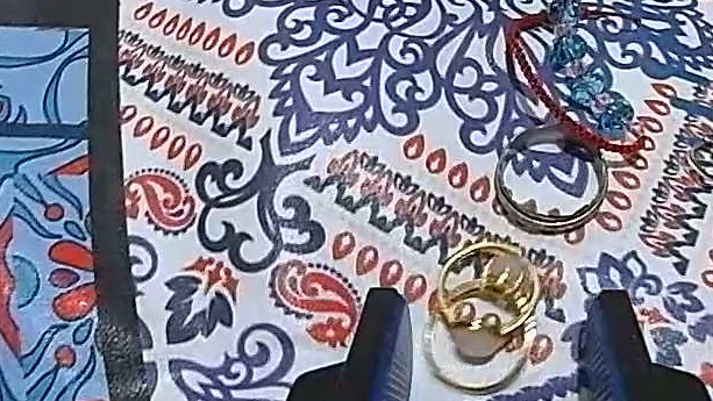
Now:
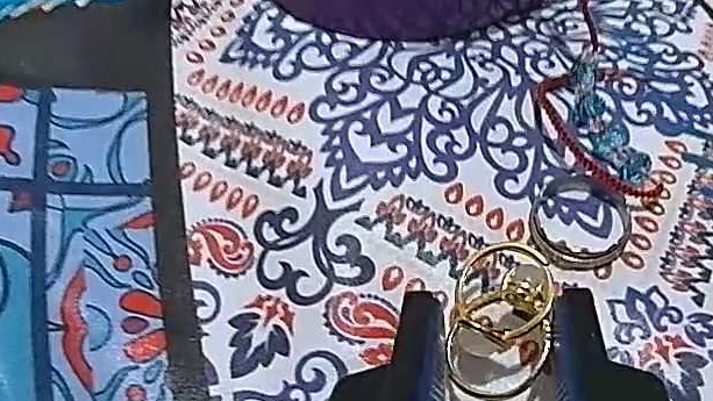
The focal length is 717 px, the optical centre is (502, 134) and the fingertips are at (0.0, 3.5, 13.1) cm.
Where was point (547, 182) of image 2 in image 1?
[517, 133]
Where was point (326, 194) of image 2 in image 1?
[273, 147]
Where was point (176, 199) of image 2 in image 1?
[114, 144]
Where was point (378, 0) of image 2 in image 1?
out of view
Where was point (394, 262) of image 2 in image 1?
[346, 228]
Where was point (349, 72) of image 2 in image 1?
[304, 8]
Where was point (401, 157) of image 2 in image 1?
[357, 106]
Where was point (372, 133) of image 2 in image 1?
[326, 77]
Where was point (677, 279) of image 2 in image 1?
[658, 243]
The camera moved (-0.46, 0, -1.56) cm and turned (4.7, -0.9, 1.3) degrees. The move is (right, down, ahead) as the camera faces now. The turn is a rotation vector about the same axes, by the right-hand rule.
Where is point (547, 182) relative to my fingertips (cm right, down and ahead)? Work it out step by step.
Same point in image 1: (517, 133)
Lens distortion: small
Without the rotation = (517, 133) rotated by (-4.7, 0.9, -1.3) degrees = (529, 191)
Parallax in x = 529 − 547 = -18 px
Pixels from centre = 529 − 502 = 27 px
Depth = (focal length × move right − pixels from centre × move ahead) / parallax = (717 × (-0.46) − 27 × (-1.56)) / (-18) = (-329.82 − (-42.12)) / (-18) = -287.7 / (-18) = 16.0 cm
Right of the camera = (x − centre x) × depth / focal length = (547 − 502) × 16.0 / 717 = 1.0 cm
Down from the camera = (y − centre y) × depth / focal length = (182 − 134) × 16.0 / 717 = 1.1 cm
Offset = (right, down, depth) − fingertips = (1.0, 1.1, 16.0) − (0.0, 3.5, 13.1) = (1.0, -2.4, 2.9) cm
Would closing now pinch that exact spot? no
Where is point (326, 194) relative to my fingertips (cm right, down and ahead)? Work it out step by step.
Same point in image 1: (273, 147)
Lens distortion: too large to triangulate
Estimated depth ≈ 14.7 cm
Right of the camera = (x − centre x) × depth / focal length = (326 − 502) × 14.7 / 717 = -3.6 cm
Down from the camera = (y − centre y) × depth / focal length = (194 − 134) × 14.7 / 717 = 1.2 cm
Offset = (right, down, depth) − fingertips = (-3.6, 1.2, 14.7) − (0.0, 3.5, 13.1) = (-3.6, -2.3, 1.6) cm
Would closing now pinch that exact spot? no
